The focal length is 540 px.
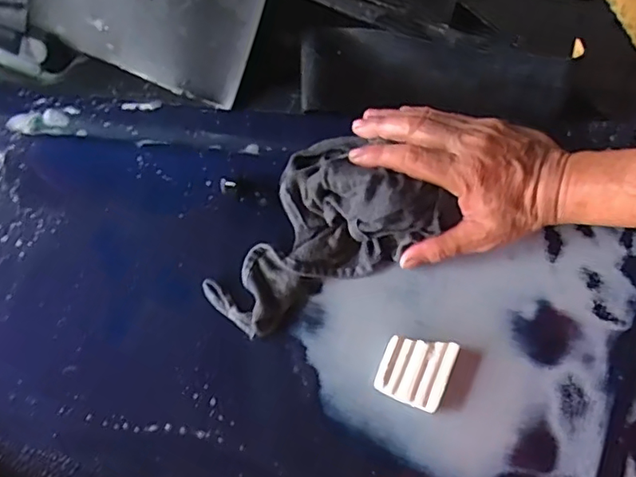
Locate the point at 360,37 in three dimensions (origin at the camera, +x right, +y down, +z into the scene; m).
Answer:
(0.039, -0.186, 0.504)

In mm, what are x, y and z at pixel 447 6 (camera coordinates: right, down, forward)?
(117, -210, 493)

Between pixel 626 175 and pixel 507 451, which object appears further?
pixel 507 451

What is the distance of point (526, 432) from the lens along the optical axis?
41.7 cm

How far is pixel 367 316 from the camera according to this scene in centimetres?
43.9

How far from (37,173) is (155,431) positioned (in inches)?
10.00

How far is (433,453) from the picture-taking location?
41.4 cm

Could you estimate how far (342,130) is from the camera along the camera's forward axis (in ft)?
1.533

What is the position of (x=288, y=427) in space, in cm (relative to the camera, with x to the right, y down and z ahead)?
(-2.3, 14.7, 42.1)

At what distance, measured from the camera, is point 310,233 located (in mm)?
444

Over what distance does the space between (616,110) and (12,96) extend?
556 millimetres

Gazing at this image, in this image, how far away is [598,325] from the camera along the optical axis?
435mm

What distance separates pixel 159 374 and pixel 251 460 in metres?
0.100

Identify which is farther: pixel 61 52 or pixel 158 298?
pixel 61 52

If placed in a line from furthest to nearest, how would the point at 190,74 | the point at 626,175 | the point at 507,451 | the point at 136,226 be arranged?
the point at 190,74 > the point at 136,226 > the point at 507,451 > the point at 626,175

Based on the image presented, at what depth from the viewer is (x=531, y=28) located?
0.488m

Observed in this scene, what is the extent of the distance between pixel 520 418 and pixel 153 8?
489 mm

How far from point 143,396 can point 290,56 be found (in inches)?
13.41

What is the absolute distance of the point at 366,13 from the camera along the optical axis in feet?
1.606

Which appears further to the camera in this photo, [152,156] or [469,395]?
[152,156]

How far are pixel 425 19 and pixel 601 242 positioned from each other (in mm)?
248

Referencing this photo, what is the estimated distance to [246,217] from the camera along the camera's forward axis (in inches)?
18.28

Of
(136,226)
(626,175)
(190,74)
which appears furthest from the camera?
(190,74)
